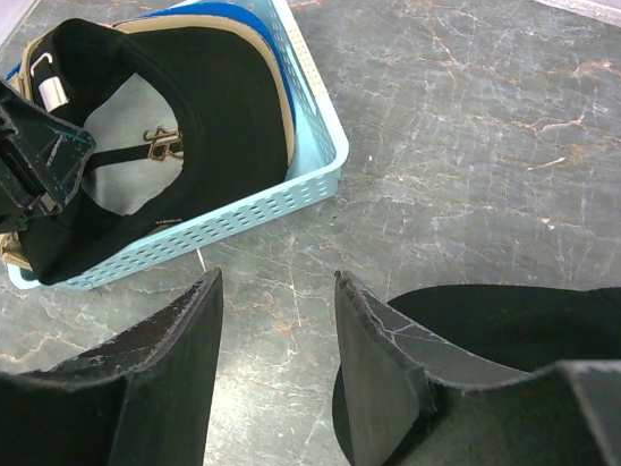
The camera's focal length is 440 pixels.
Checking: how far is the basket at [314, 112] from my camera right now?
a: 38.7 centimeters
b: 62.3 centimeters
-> a
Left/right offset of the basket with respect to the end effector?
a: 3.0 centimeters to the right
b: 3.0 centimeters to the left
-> a
